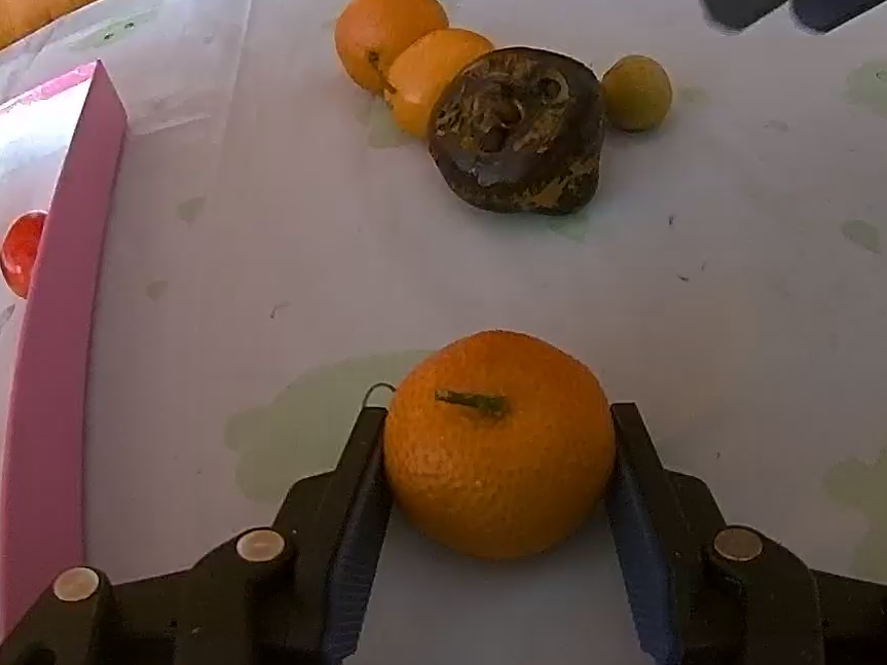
Input: The dark wrinkled fruit at (517,135) wider than 6 cm?
Output: No.
Input: In the wrist camera's frame, what's the left/right, up/down and forward/back translation from the pink tray at (54,366) to the small yellow fruit at (637,94)? Give it in centimetres. Round it. Count left and down and forward as positive.
Output: (-15, -8, 7)
Input: For reaching the pink tray at (54,366), does the dark wrinkled fruit at (517,135) go up or down in the picture?
Output: down
Input: The pink tray at (54,366) is the target. Which way does the dark wrinkled fruit at (517,135) have to move in the image to reach it, right or left?
Output: left
